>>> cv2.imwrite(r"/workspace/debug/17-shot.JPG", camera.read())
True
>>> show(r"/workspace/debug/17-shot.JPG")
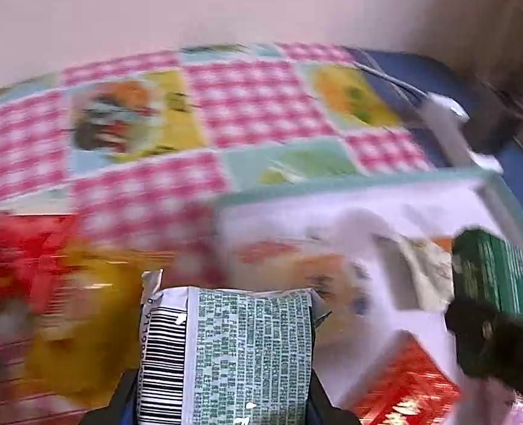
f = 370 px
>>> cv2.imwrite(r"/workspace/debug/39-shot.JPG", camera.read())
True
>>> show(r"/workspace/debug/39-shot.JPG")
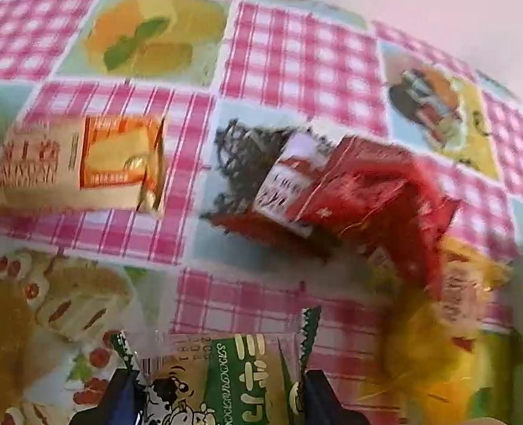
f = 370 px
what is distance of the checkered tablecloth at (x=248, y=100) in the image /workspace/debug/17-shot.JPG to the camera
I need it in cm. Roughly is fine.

The camera is 36 cm from the checkered tablecloth at (x=248, y=100) in the image /workspace/debug/17-shot.JPG.

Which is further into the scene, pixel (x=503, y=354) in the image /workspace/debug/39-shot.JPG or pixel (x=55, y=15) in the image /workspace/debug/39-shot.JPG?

That's pixel (x=55, y=15) in the image /workspace/debug/39-shot.JPG.

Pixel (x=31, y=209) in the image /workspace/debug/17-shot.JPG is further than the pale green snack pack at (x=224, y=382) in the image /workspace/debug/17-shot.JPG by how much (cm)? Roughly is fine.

Looks like 16 cm.

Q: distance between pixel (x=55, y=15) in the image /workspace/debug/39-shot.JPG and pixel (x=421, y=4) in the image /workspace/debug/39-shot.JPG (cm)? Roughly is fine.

Just about 34 cm.

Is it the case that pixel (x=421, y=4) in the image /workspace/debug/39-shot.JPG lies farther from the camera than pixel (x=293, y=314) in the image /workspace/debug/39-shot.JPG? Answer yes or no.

Yes.

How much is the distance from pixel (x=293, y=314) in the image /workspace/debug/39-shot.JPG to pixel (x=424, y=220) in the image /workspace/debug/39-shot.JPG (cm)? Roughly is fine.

About 8 cm.

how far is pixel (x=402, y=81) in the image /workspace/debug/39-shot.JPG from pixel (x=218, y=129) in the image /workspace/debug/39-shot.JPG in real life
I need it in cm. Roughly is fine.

Approximately 18 cm.

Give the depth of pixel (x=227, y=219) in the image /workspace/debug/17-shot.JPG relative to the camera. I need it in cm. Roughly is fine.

Close to 26 cm.

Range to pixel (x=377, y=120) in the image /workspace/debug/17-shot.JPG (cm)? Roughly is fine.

It's roughly 39 cm from the lens.

